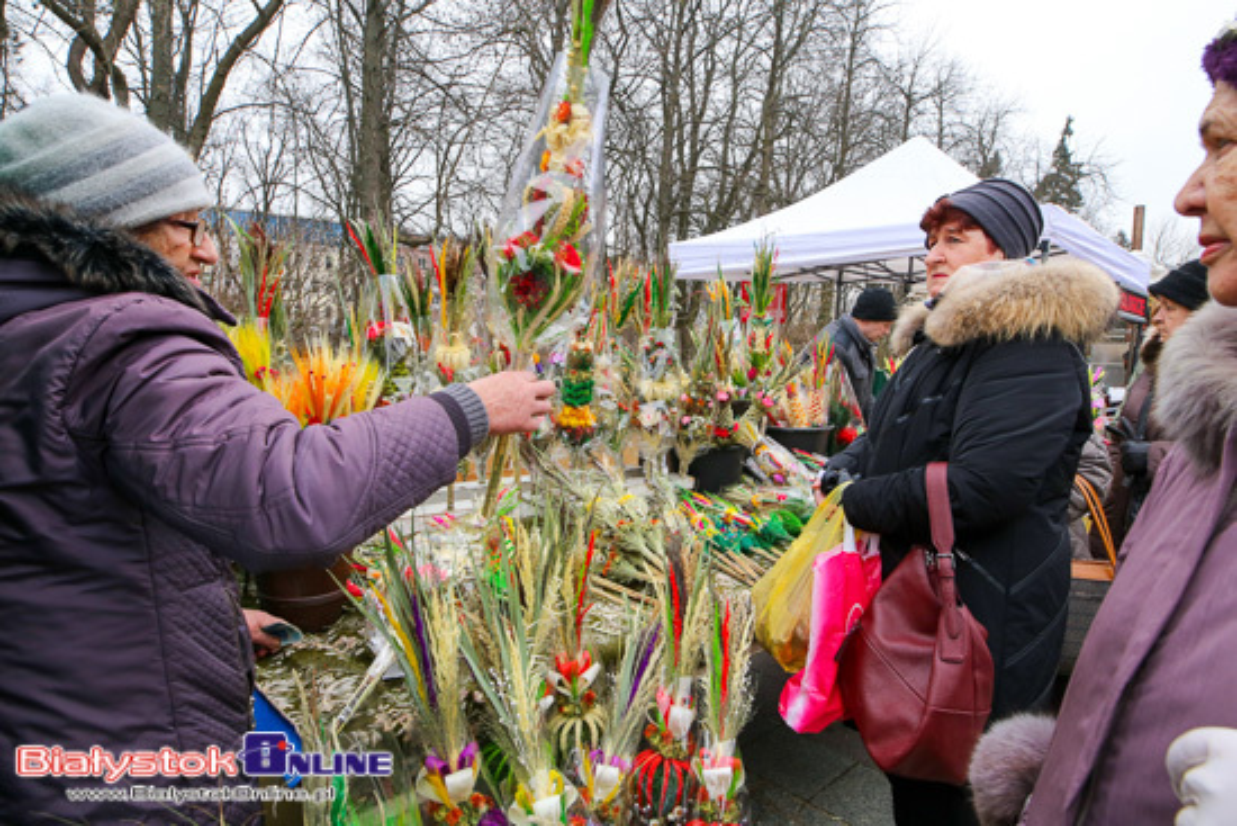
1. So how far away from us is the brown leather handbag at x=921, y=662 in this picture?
About 1468 mm from the camera.
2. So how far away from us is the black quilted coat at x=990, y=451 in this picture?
About 1426 mm from the camera.
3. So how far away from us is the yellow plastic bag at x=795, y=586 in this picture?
About 1699 mm from the camera.
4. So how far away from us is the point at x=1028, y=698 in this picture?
About 1492 mm from the camera.
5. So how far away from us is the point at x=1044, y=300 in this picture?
About 1450 mm from the camera.
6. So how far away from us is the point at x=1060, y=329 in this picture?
About 1467 mm from the camera.
